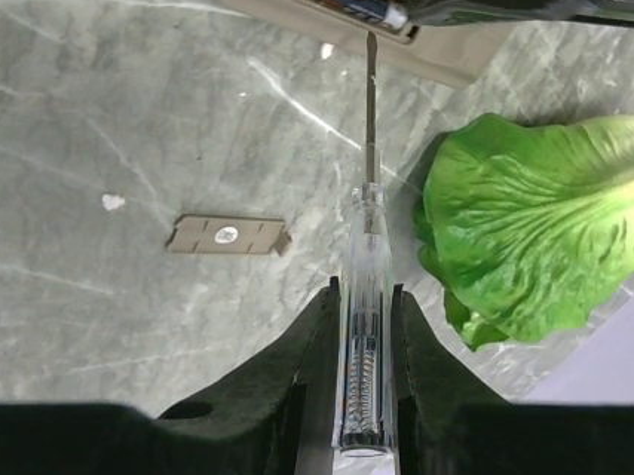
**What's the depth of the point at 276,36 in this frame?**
22.1 centimeters

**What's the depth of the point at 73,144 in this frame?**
22.1 centimeters

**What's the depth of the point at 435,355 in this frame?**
9.8 centimeters

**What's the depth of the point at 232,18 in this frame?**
20.9 centimeters

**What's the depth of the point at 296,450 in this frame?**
7.4 centimeters

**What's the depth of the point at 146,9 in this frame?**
19.5 centimeters

